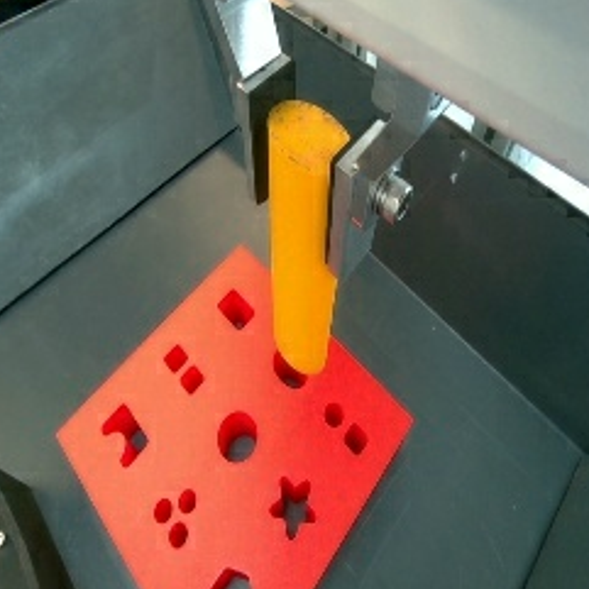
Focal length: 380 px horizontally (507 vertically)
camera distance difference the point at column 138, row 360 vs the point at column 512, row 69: 0.305 meters.
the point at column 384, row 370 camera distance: 0.420 meters.
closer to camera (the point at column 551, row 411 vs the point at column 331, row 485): The point at column 331, row 485.
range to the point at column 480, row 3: 0.061 meters.
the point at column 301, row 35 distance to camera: 0.432 meters.
